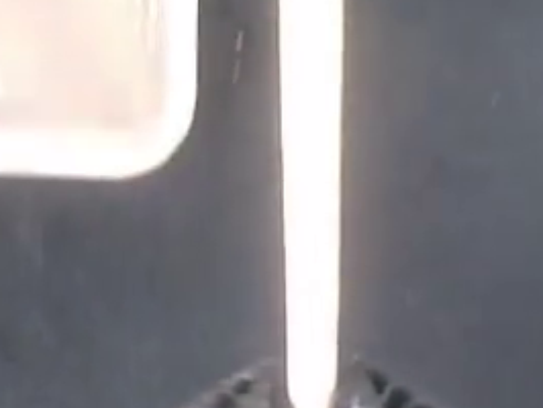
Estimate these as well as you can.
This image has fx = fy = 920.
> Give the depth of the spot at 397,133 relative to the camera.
Roughly 8.6in.
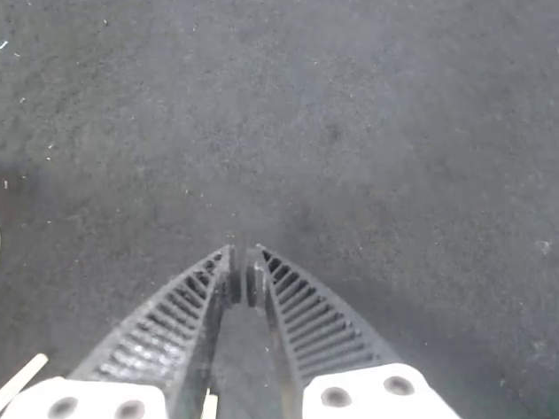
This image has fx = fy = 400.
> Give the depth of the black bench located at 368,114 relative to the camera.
Roughly 6.8in.
